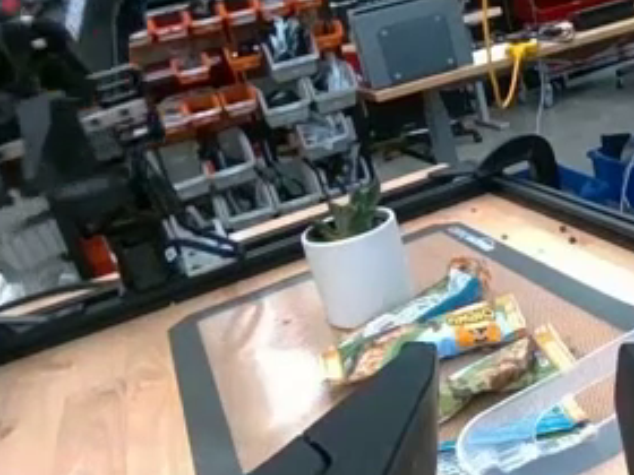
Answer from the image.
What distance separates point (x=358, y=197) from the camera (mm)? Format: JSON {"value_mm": 584}
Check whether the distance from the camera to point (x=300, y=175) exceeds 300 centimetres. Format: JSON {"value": false}
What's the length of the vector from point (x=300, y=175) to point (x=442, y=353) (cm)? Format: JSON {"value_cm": 200.2}
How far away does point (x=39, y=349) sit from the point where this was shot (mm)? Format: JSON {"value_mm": 736}
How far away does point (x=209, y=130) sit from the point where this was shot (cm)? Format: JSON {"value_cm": 233.7}
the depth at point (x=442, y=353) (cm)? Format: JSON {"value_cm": 47.7}
